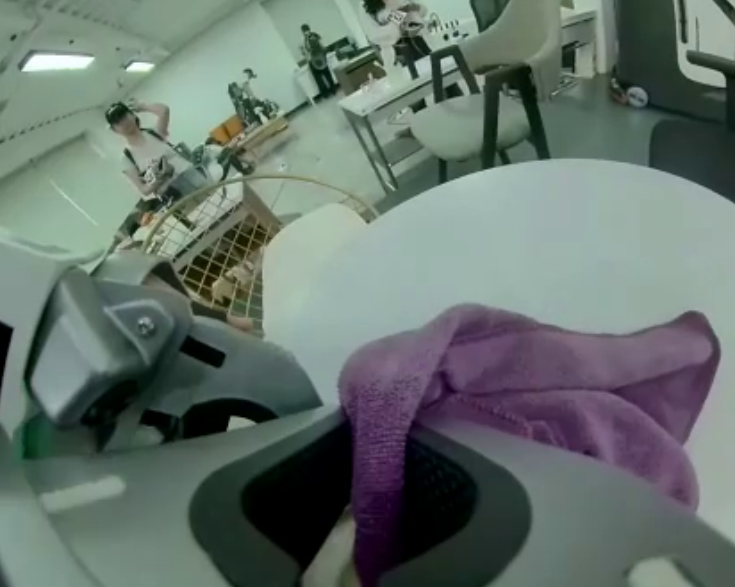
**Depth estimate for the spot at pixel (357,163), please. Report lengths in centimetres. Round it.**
235 cm

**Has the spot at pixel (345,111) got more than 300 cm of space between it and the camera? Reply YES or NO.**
NO

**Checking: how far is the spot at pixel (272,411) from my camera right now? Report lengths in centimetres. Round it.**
10 cm

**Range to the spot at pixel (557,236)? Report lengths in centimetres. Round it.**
19 cm

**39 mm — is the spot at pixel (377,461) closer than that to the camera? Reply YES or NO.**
NO

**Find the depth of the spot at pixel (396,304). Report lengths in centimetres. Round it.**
23 cm

